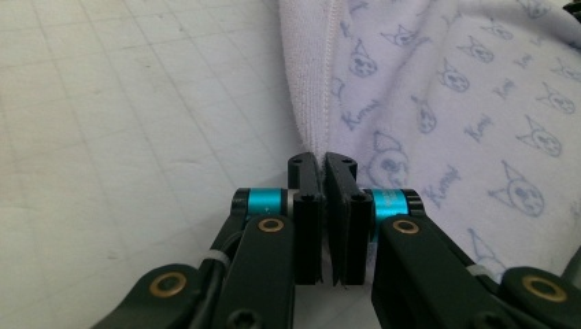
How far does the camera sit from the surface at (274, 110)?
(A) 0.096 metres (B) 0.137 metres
B
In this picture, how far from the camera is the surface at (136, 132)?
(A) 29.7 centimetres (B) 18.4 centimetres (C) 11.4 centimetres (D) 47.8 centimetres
C
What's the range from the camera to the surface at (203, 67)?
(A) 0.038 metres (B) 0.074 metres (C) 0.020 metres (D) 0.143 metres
D
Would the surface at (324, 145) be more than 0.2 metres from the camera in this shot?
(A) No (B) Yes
A
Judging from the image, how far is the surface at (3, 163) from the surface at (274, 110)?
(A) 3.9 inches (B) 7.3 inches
A
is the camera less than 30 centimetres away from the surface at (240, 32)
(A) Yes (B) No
A
